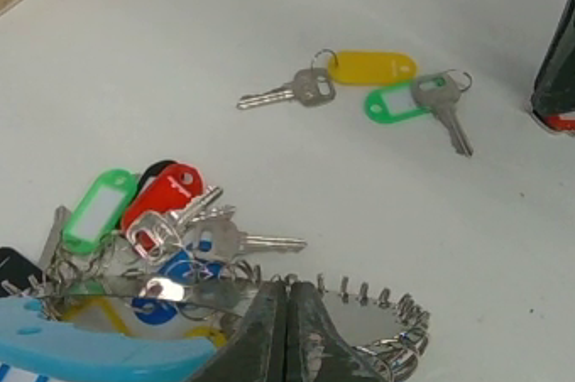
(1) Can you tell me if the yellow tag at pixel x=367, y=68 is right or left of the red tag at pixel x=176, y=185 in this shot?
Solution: right
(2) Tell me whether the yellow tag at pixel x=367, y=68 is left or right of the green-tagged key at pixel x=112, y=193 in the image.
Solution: right
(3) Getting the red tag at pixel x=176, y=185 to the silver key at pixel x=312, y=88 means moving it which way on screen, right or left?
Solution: right
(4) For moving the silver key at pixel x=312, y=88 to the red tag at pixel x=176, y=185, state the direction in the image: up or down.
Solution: down
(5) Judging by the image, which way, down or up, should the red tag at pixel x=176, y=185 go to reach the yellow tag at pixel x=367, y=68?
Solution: up
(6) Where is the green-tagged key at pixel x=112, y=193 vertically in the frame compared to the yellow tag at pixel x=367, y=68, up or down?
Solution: down
